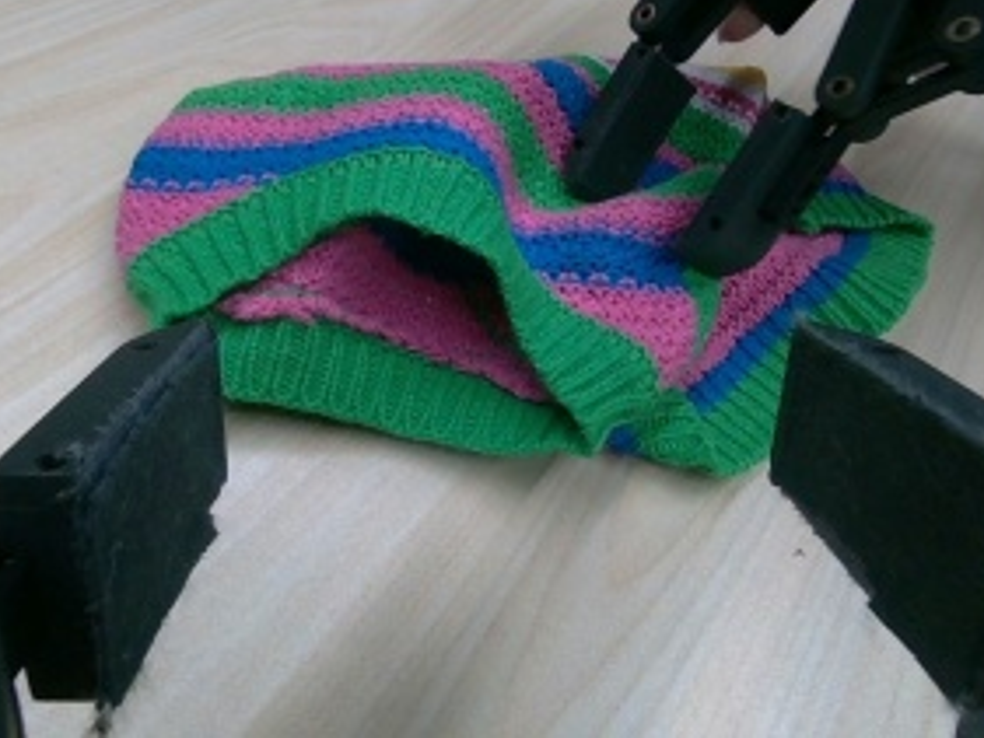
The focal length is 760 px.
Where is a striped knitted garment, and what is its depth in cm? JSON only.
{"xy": [446, 309], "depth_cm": 17.5}
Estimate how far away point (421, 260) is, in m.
0.179
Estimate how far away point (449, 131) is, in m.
0.169
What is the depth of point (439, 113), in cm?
17.2
